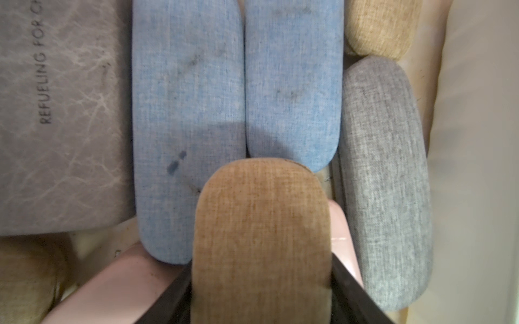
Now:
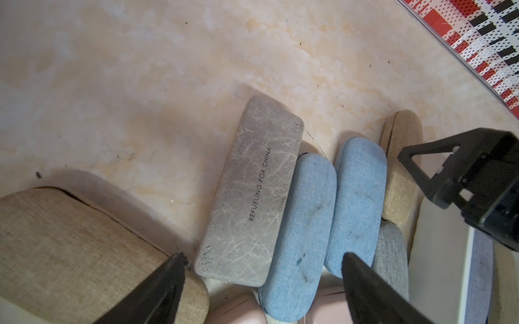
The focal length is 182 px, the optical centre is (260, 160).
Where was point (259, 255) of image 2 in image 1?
[87, 178]
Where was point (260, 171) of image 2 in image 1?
[30, 25]
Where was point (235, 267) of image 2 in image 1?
[45, 208]
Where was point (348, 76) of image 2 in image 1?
out of view
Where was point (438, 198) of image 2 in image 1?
out of view
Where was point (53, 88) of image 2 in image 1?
out of view
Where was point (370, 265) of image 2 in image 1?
[338, 140]
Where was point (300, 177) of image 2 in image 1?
[133, 15]
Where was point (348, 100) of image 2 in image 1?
out of view
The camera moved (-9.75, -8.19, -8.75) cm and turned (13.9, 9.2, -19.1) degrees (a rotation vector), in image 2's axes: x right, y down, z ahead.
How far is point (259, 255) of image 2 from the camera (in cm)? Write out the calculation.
In image 1: (87, 178)
Lens distortion: small, but non-square pixels can throw off triangulation
Depth by eye: about 16.1 cm
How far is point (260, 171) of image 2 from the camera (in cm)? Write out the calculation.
In image 1: (30, 25)
Lens distortion: small, but non-square pixels can throw off triangulation
Depth by eye: about 17.1 cm
